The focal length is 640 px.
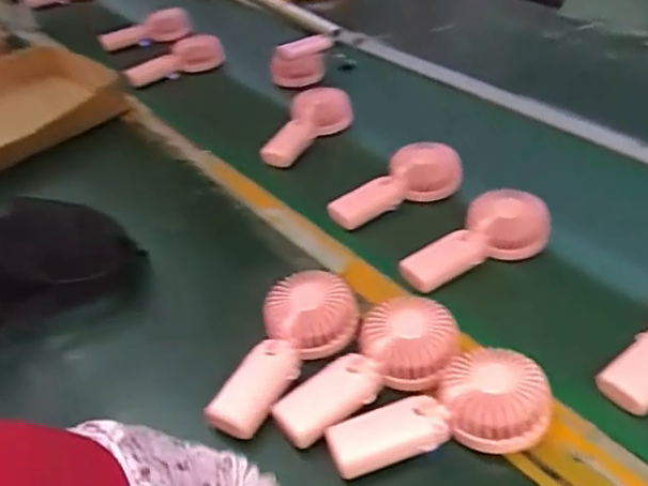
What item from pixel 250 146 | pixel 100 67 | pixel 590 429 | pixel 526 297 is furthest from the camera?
pixel 100 67

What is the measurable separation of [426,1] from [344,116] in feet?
1.374

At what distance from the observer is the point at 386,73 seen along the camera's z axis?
105.3 centimetres

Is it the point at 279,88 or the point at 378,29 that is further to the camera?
the point at 378,29

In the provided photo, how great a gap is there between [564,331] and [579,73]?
62.3cm

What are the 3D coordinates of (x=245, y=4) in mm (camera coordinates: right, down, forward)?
(-164, -501, 1351)

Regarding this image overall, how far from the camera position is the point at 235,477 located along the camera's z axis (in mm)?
412

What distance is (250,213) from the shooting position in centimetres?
78.9

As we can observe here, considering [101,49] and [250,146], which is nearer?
[250,146]

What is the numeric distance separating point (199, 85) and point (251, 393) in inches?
26.81

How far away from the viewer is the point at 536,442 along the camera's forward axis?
51.0 centimetres

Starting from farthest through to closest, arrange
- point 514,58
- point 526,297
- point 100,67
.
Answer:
1. point 514,58
2. point 100,67
3. point 526,297

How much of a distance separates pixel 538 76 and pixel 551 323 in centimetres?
63.2

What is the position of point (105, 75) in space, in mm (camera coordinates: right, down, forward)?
(-350, -269, 1030)

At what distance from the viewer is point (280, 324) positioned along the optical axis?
59.1 cm

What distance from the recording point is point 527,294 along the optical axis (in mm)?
726

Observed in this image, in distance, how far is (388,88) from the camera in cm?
99.1

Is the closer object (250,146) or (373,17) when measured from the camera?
(250,146)

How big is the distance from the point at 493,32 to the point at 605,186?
18.18 inches

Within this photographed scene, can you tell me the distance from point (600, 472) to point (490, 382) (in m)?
0.108

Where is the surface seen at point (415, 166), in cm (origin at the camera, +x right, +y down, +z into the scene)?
(11.2, -9.4, 79.1)

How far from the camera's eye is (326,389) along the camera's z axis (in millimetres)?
546

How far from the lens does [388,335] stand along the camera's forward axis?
574 mm
